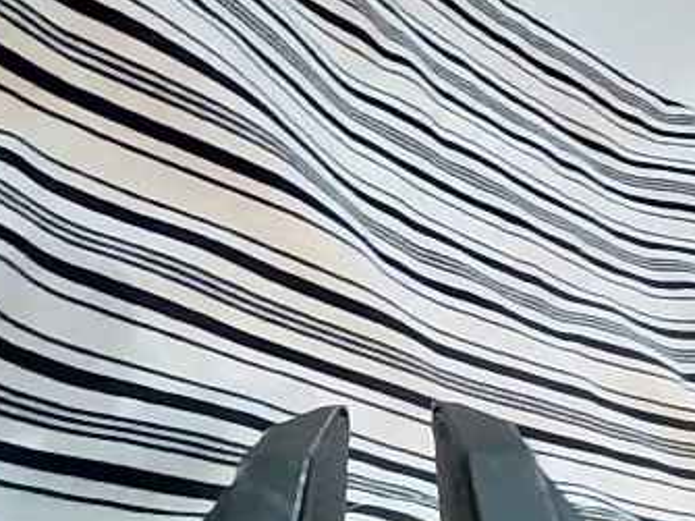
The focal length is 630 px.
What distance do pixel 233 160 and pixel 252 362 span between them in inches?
2.09

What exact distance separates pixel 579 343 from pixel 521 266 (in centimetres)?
3.4

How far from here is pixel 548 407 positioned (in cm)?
19.3

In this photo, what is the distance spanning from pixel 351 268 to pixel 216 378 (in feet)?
0.165

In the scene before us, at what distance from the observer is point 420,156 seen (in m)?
0.219

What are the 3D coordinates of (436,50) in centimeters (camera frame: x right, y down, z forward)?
(3.3, -7.5, 24.7)

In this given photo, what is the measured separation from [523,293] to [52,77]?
0.146 meters

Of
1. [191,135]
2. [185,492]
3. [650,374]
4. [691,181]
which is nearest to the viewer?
[185,492]

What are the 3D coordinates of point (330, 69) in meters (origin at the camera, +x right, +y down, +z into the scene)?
(-0.005, -0.058, 0.213)

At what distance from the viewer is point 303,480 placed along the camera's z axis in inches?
2.84

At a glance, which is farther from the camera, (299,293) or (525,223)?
(525,223)

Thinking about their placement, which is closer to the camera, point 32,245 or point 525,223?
point 32,245

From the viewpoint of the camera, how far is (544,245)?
22.8cm

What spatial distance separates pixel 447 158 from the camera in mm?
224

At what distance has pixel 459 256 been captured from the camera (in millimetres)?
206

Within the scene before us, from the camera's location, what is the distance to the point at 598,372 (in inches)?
8.28

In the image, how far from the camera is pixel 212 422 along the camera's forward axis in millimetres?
139
